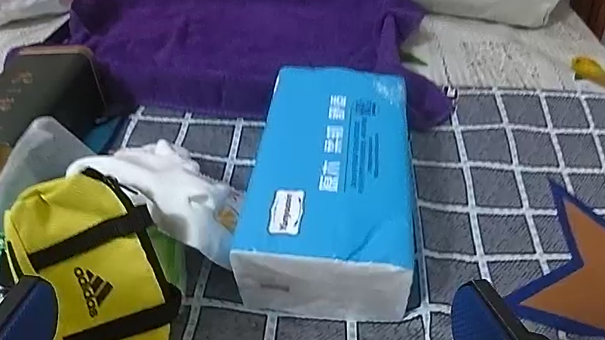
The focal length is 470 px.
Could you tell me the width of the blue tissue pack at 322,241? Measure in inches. 3.4 inches.
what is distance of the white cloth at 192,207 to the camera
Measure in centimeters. 23.6 centimeters.
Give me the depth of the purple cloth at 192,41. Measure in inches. 17.9 inches.
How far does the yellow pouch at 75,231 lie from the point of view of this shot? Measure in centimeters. 21.3 centimeters.
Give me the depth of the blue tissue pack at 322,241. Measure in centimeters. 21.0 centimeters.
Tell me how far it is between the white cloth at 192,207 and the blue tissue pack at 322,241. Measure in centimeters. 6.9 centimeters.
